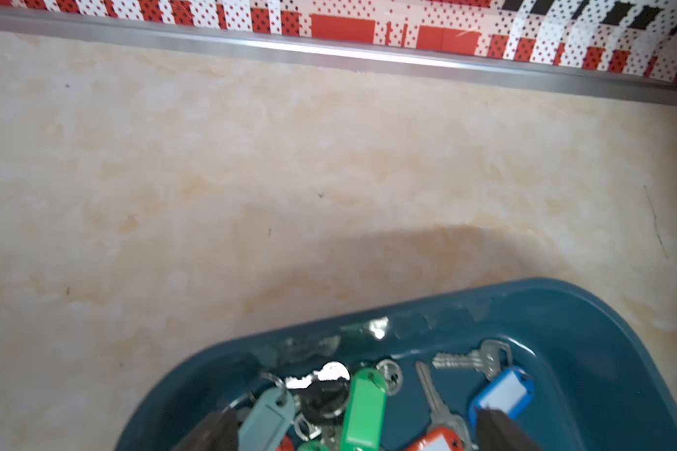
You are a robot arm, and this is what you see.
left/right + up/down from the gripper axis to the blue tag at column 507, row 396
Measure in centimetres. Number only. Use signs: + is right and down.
9.5, 8.4
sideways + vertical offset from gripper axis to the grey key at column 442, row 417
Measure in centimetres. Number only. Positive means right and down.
5.4, 9.1
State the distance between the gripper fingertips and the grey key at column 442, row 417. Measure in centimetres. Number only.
12.7
